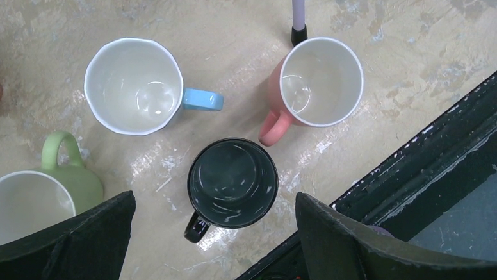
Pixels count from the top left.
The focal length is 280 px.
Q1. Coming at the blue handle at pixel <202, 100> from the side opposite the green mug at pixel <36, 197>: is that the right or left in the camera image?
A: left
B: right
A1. B

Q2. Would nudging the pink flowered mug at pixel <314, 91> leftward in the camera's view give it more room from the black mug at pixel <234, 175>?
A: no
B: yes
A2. A

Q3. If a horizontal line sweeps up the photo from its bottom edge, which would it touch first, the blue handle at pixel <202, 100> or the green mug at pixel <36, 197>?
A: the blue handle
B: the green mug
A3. B

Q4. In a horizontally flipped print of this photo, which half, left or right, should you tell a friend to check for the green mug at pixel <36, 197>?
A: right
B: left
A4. A

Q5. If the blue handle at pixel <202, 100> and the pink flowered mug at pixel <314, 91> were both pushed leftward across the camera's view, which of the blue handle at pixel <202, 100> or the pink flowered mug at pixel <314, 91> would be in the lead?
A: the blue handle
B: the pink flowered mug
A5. A

